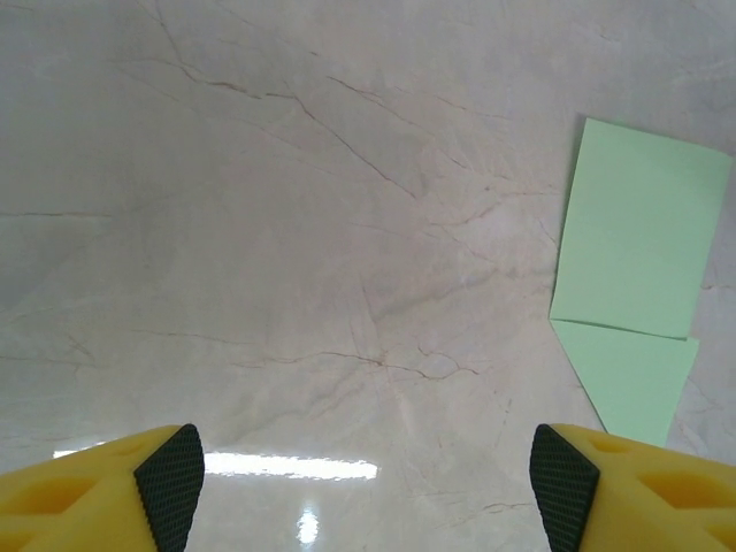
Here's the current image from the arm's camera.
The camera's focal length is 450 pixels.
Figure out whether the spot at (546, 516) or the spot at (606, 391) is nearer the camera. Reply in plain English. The spot at (546, 516) is closer to the camera.
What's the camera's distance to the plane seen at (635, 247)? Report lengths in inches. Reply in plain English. 9.8 inches, roughly.
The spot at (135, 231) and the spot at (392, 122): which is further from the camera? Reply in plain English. It would be the spot at (392, 122).
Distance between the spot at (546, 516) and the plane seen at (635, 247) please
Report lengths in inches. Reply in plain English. About 8.3 inches.
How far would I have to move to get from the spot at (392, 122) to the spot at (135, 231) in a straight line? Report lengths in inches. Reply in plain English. Around 3.9 inches.
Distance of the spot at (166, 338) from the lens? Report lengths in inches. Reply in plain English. The depth is 5.6 inches.
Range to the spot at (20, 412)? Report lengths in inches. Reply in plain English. It's 4.9 inches away.
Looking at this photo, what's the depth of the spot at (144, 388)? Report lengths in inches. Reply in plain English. Around 5.5 inches.
